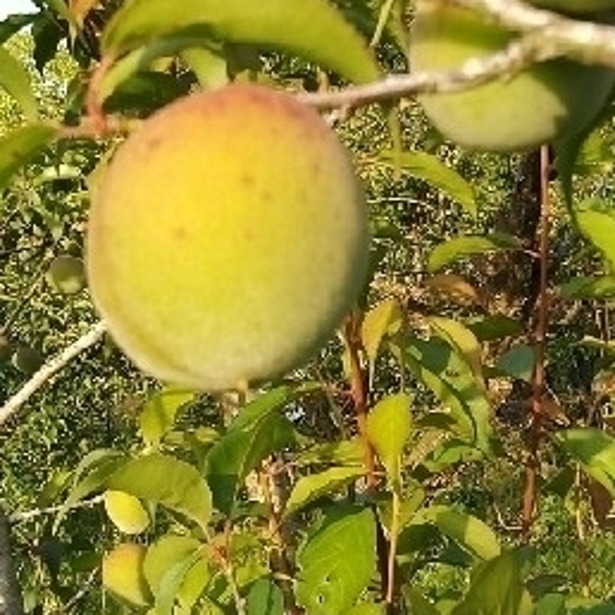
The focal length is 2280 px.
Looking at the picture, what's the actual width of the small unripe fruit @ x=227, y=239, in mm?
43 millimeters wide.

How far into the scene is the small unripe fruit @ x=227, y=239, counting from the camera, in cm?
I'd say 33.4 centimeters.

